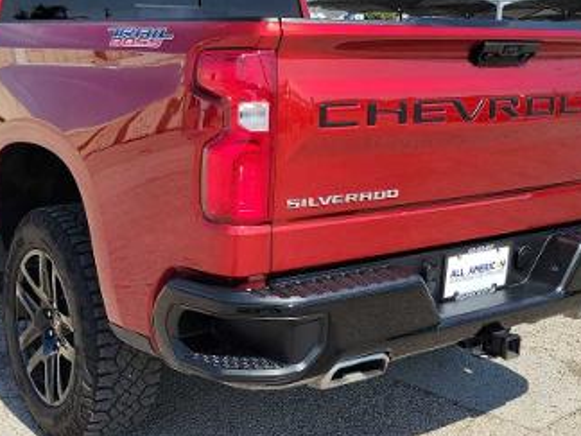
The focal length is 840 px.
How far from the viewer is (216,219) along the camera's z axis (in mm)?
2228

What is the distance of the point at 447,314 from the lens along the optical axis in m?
2.69

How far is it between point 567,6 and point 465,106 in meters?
42.9

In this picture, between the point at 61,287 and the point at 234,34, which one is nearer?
the point at 234,34

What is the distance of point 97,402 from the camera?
9.30ft

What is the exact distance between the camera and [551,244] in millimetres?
3012

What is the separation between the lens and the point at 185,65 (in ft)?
7.34

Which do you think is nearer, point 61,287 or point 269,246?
point 269,246

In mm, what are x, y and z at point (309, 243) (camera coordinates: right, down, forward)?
(51, 68, 2343)

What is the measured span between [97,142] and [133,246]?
359 mm

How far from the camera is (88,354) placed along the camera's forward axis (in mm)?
2783

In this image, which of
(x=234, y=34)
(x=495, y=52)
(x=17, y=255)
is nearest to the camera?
(x=234, y=34)

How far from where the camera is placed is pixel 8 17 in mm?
3486

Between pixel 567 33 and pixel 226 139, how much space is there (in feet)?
4.54

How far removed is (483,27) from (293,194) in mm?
861

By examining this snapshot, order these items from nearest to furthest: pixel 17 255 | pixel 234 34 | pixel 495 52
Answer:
1. pixel 234 34
2. pixel 495 52
3. pixel 17 255

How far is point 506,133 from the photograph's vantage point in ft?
9.11

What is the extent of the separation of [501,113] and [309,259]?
86cm

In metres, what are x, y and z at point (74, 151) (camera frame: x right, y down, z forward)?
(-0.70, -0.22, 2.71)

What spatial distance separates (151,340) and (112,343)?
0.35 m

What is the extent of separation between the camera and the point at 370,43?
2.33m

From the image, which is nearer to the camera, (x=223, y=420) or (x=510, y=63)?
(x=510, y=63)

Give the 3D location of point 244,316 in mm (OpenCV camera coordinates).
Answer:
(-120, 255, 2216)
